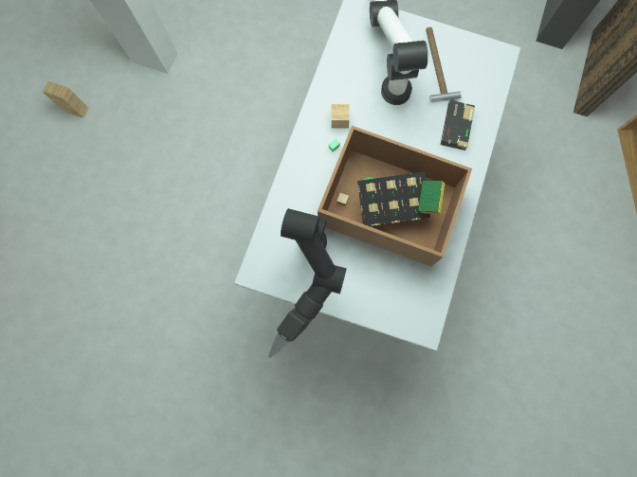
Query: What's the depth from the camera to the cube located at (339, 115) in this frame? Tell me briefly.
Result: Roughly 1.64 meters.
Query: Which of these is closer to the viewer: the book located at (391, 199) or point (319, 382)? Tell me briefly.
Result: The book located at (391, 199) sits closer.
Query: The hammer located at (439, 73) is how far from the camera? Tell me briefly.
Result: Looks like 1.71 meters.
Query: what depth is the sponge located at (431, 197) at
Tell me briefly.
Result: Its depth is about 1.48 meters.
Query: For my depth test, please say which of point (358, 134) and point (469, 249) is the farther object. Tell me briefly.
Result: Point (469, 249), by depth.
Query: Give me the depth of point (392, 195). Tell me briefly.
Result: Roughly 1.52 meters.
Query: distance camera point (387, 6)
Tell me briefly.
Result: It's 1.65 meters away.
